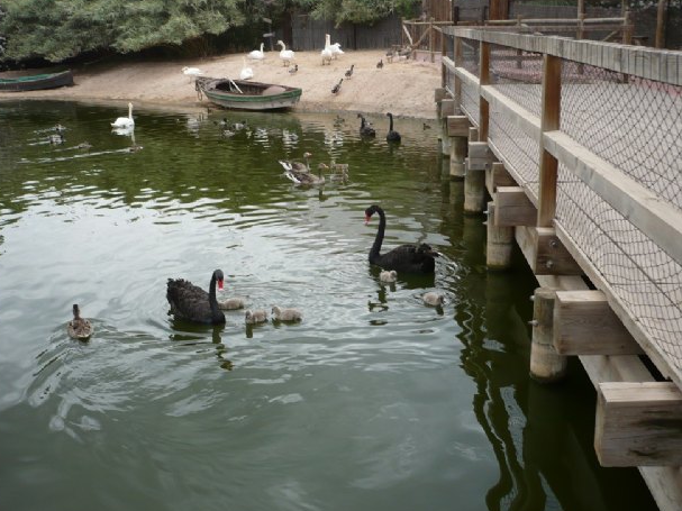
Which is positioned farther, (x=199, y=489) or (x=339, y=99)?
(x=339, y=99)

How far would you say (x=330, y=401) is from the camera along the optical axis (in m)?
7.48

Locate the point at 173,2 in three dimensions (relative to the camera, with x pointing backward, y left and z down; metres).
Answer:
(-37.24, 7.92, -11.96)

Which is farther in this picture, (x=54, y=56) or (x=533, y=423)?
(x=54, y=56)

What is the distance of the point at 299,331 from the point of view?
29.7ft

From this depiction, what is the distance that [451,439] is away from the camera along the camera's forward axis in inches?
266

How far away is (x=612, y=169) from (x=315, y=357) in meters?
4.01

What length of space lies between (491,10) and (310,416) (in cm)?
1779

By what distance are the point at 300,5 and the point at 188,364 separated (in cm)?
3540

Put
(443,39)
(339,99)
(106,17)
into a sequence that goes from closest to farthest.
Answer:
1. (443,39)
2. (339,99)
3. (106,17)

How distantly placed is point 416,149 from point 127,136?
9.87 metres

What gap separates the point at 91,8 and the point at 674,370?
129ft

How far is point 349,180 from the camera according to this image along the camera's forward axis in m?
17.4

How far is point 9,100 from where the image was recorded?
37925mm

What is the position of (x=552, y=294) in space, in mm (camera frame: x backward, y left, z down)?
(-6493, -1743, 324)

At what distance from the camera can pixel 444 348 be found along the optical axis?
8.59m

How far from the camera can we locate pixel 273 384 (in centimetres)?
787

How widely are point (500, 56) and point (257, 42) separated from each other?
90.9 feet

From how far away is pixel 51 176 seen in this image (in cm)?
1887

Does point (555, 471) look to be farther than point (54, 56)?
No

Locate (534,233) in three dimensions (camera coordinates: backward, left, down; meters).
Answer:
(-7.67, -1.88, -0.22)

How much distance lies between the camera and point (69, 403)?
7.61 metres

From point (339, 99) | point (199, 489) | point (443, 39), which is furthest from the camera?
point (339, 99)
